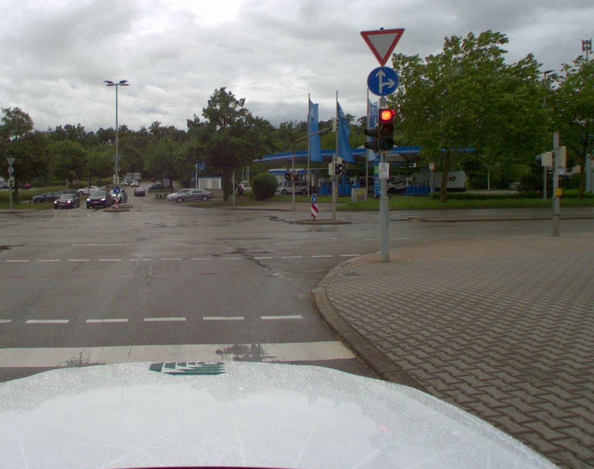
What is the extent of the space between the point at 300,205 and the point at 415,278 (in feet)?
106

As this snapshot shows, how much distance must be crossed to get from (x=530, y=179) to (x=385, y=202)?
57.3 feet

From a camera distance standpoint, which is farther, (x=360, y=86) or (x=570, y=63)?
(x=570, y=63)

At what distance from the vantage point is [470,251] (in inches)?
444

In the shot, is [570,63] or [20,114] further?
[570,63]

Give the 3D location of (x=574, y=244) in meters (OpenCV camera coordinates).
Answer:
(6.27, 0.12, 13.07)

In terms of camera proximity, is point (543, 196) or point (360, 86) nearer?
point (360, 86)

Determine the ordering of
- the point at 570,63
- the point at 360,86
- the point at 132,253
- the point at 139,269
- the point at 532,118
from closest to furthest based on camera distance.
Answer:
the point at 139,269 < the point at 360,86 < the point at 132,253 < the point at 532,118 < the point at 570,63

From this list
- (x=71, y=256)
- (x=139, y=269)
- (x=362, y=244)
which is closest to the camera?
(x=139, y=269)

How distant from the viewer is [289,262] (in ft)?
33.3

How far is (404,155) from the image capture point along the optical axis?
6079 cm

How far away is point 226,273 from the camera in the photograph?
8541mm

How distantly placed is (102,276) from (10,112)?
40.7 meters

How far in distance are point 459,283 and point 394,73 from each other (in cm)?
434

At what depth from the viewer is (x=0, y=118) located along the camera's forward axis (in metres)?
38.2

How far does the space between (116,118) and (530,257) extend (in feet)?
104

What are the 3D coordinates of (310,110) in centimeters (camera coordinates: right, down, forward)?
(90, -1171, 4481)

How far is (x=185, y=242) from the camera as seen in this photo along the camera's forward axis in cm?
1361

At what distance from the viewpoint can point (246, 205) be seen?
40979mm

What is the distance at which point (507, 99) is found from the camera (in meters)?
32.4

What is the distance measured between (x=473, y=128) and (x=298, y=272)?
91.1 feet

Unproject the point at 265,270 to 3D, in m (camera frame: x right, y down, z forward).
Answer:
(-0.68, 0.68, 9.07)

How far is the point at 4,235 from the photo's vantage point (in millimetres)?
14358
